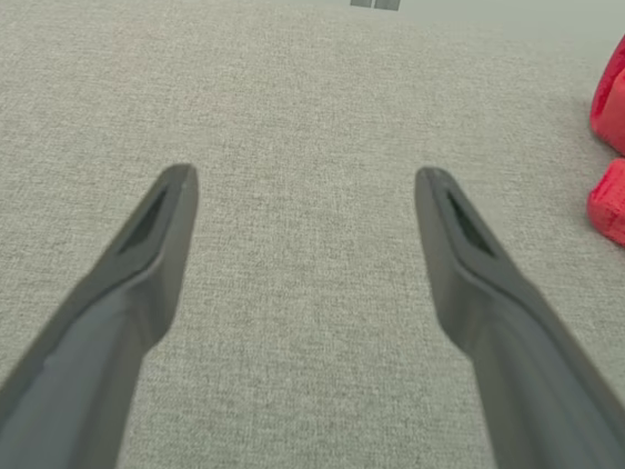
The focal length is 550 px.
Estimate how far pixel 248,410 lies from pixel 552,223 in the physical scene. Report lengths in m. Answer: 0.172 metres.
Out of pixel 207,323 and pixel 540,371, which is closer in? Answer: Pixel 540,371.
what is distance of pixel 248,410 to the camera
Report lengths in m. Answer: 0.197 metres.
Length of the straight line joining pixel 254,0 and pixel 269,238? Report lengths in m. Answer: 0.281 metres.
